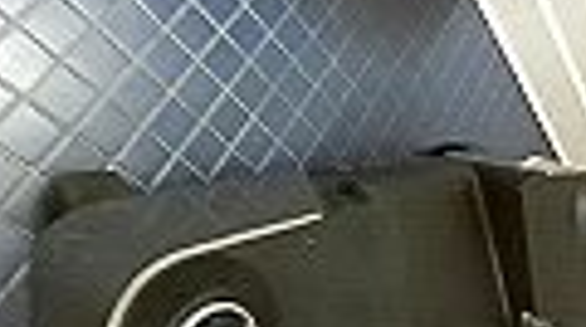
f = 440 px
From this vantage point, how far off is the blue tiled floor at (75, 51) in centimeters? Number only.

47.0

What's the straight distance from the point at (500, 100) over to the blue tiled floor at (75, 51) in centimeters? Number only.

79.8

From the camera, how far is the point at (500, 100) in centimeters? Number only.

90.7

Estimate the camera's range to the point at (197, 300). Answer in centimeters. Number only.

24.6

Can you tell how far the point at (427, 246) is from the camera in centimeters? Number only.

43.0

